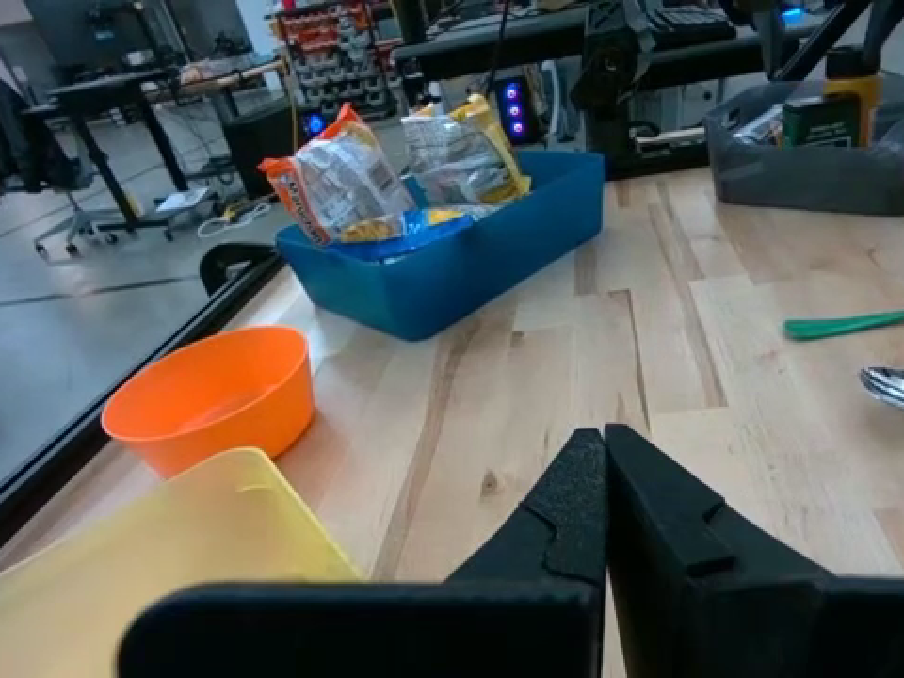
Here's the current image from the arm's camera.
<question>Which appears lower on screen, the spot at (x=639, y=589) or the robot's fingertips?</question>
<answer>the spot at (x=639, y=589)</answer>
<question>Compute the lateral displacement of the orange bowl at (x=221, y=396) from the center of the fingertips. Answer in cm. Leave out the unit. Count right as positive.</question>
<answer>-23.0</answer>
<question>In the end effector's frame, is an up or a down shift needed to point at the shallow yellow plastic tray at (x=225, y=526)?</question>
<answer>down</answer>
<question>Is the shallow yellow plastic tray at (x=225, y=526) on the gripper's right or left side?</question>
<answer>left</answer>
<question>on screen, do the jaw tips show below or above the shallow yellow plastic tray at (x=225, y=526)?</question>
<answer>above</answer>
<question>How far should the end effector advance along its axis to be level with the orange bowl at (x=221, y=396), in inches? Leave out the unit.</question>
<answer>11.0</answer>
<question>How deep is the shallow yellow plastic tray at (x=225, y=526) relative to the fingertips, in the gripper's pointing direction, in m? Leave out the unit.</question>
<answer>0.122</answer>
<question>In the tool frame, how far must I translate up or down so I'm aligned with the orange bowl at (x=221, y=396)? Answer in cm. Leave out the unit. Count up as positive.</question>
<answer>-11.9</answer>
